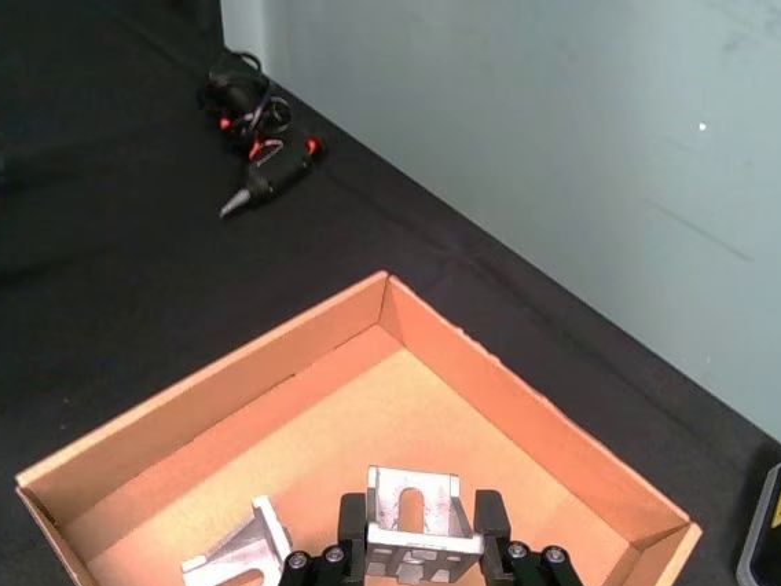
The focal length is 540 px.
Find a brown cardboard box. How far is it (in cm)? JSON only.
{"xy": [367, 378], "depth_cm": 30.8}
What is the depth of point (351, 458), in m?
0.27
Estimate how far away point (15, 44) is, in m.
0.49
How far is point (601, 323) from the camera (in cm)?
36.9
